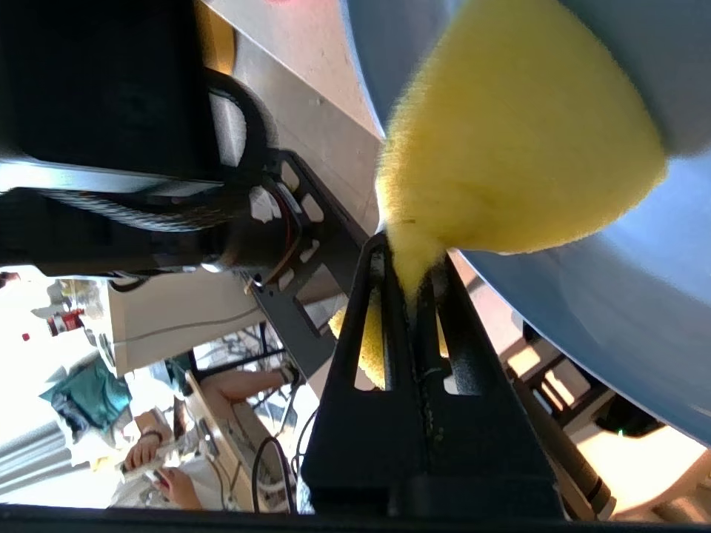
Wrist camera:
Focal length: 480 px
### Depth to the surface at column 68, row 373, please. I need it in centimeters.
approx. 393.2cm

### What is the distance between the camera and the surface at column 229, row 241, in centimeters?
approx. 44.2cm

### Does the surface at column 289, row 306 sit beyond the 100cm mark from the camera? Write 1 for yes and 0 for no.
0

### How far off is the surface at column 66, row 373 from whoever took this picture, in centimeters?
approx. 398.6cm

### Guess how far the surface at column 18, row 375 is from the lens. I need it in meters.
approx. 3.770m

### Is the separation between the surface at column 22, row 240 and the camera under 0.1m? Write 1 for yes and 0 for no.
0

